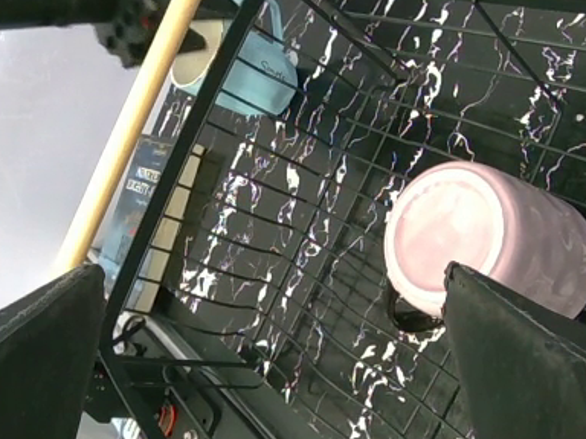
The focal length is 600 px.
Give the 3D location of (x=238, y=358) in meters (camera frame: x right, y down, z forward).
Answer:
(-0.051, 0.131, 0.567)

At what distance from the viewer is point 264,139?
0.62 metres

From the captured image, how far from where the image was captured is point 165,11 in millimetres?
430

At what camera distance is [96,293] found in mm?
143

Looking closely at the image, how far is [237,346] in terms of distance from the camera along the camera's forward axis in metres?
0.57

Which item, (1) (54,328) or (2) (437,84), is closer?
(1) (54,328)

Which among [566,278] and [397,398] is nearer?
[566,278]

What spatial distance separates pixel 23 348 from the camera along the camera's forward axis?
10.2 cm

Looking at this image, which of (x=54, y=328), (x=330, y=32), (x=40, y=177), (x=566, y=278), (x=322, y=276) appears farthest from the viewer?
(x=40, y=177)

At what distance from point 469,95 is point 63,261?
325 millimetres

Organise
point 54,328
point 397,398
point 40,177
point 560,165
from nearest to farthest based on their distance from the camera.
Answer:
1. point 54,328
2. point 560,165
3. point 397,398
4. point 40,177

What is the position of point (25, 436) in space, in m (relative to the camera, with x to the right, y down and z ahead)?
(-0.047, 0.038, 0.104)

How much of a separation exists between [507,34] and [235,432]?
405 mm

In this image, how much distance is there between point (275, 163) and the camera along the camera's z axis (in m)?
0.60

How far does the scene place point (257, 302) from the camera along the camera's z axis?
569 millimetres

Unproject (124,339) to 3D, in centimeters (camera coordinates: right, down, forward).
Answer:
(-19.5, 13.8, 68.8)

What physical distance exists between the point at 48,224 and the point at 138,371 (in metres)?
0.32

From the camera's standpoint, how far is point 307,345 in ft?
1.67

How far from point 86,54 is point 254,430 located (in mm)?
525

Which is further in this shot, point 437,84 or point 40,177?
point 40,177

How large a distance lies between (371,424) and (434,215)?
19.9cm

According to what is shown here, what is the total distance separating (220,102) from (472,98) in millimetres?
246

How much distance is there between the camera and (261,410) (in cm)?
53.2
